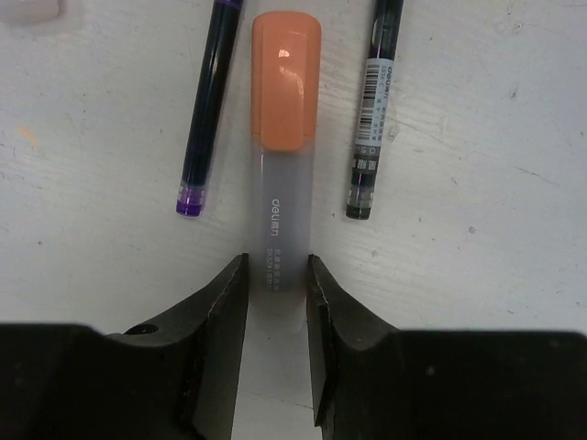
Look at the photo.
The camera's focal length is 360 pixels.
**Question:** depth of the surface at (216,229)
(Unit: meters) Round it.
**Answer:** 0.15 meters

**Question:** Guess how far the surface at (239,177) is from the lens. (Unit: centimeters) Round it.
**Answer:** 14 centimeters

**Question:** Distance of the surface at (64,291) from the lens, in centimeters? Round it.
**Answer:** 15 centimeters

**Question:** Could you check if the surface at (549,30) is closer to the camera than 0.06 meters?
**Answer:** no

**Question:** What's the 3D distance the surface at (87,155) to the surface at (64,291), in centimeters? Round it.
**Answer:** 6 centimeters

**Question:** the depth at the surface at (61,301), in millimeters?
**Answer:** 156 millimeters

